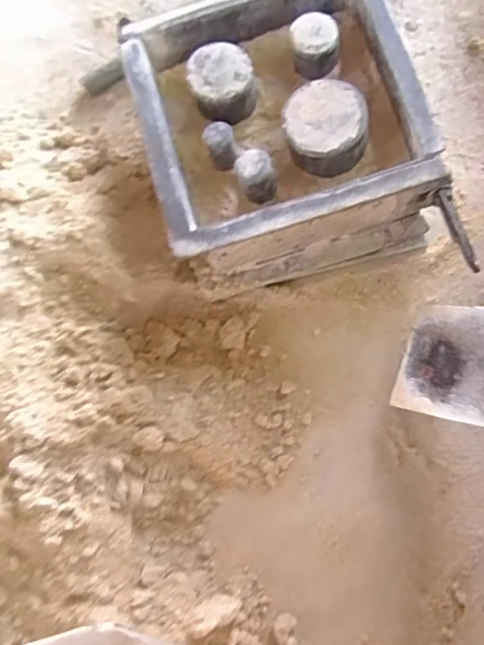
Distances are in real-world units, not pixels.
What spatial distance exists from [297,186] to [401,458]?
277 mm

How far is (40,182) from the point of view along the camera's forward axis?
0.599 meters

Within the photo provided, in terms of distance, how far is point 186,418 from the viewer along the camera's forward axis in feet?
1.645

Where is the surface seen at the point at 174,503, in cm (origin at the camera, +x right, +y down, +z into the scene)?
(-5.8, 17.4, 51.2)

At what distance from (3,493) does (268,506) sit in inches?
8.80

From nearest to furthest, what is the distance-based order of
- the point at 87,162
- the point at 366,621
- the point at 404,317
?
the point at 366,621 → the point at 404,317 → the point at 87,162

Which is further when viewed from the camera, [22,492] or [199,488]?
[199,488]

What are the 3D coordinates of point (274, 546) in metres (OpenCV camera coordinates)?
(0.036, 0.215, 0.494)

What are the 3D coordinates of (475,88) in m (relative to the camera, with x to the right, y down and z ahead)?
(0.265, -0.259, 0.577)

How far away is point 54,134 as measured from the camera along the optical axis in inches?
25.10

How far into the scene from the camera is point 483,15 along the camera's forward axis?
59.4 centimetres

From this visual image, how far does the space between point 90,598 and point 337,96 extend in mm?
484

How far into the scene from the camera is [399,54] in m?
0.461

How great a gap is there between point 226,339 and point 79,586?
25.2 centimetres

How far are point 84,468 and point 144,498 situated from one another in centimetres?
6.0

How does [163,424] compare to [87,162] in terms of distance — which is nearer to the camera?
[163,424]

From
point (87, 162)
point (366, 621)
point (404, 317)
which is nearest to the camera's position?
point (366, 621)

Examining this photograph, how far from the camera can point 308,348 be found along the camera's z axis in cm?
54.0

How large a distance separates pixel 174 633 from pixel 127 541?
0.090m

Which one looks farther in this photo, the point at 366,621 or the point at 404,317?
the point at 404,317

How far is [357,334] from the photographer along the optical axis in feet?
1.752

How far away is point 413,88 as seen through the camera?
18.05 inches

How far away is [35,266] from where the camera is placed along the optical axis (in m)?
0.533
